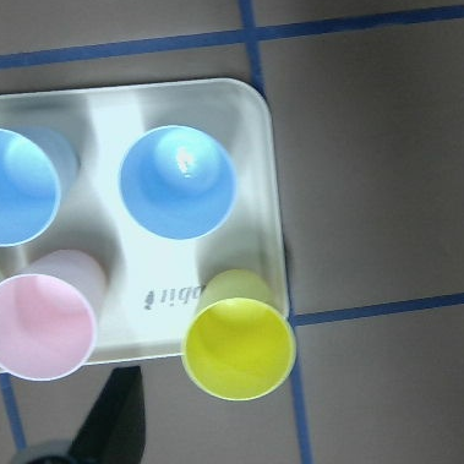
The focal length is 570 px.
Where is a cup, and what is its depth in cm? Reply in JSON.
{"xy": [239, 340], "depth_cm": 43.5}
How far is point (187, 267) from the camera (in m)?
0.463
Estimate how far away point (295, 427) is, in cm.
50.1
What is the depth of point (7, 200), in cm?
40.1
